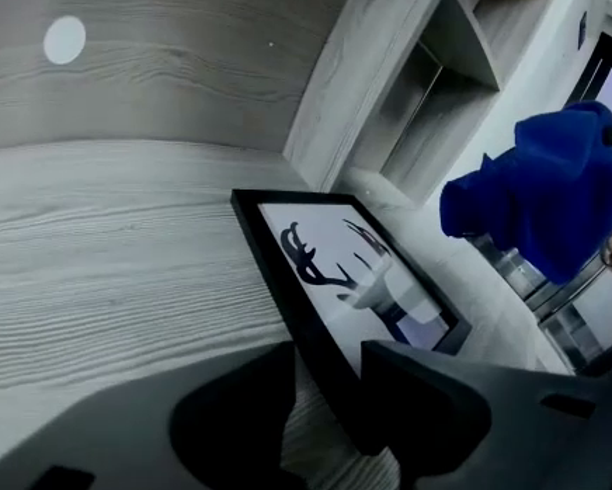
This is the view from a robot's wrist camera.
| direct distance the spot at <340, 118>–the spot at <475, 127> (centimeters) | 27.7 |
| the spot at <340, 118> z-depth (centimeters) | 21.5 |
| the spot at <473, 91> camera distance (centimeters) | 26.2 |
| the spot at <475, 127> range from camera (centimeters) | 27.8 |
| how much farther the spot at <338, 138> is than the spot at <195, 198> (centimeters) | 4.7 |
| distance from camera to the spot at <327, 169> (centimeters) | 24.0 |
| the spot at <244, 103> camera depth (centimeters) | 24.3 |
